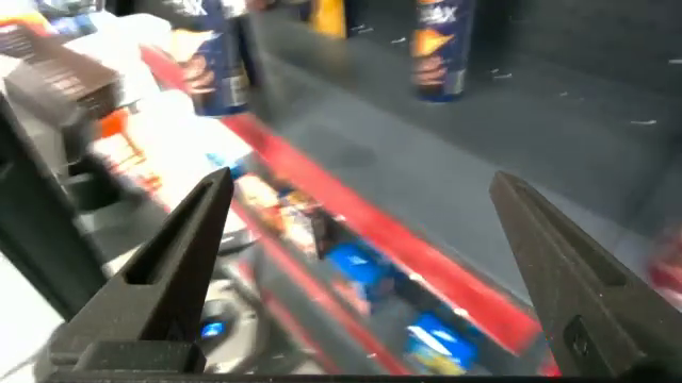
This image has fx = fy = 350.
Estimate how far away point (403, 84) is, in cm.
50.2
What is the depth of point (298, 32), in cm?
66.1
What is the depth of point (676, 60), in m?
0.370
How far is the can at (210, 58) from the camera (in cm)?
39.1
